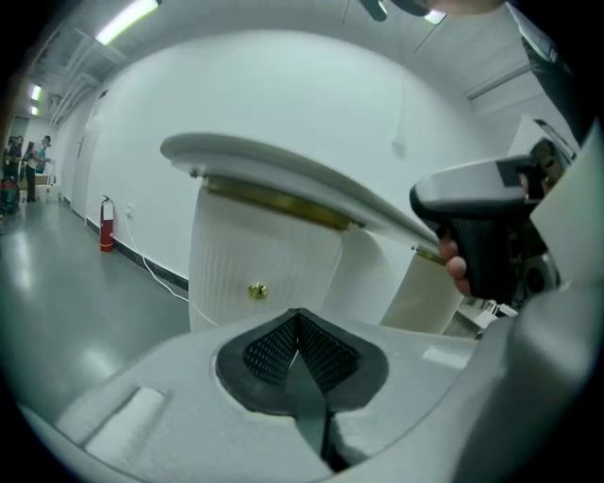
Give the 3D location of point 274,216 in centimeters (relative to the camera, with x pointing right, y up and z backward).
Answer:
(-3.8, 3.3, -19.6)

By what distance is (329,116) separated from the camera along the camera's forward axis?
2.110 feet

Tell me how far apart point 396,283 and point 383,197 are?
59.2 centimetres

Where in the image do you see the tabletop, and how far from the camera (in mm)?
[275, 174], 137 mm

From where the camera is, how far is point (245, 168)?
0.447ft

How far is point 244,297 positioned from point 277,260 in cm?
8.3

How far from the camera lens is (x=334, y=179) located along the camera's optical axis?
13.4 cm

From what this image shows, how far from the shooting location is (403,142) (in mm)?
661

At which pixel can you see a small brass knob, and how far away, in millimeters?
[257, 291], 204 millimeters

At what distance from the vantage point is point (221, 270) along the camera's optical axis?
205 millimetres

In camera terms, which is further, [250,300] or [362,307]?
[362,307]

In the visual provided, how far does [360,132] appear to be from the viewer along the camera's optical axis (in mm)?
664

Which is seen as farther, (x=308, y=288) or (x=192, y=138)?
(x=308, y=288)

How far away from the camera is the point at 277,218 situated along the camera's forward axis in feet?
0.647

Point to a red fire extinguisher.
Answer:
(108,224)

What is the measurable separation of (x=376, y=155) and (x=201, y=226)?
0.896m

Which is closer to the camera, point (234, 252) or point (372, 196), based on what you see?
point (372, 196)

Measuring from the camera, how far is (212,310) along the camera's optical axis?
215 mm

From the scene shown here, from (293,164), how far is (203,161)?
10.7cm

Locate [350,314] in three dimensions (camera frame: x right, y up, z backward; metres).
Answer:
(0.338, -0.514, -0.885)
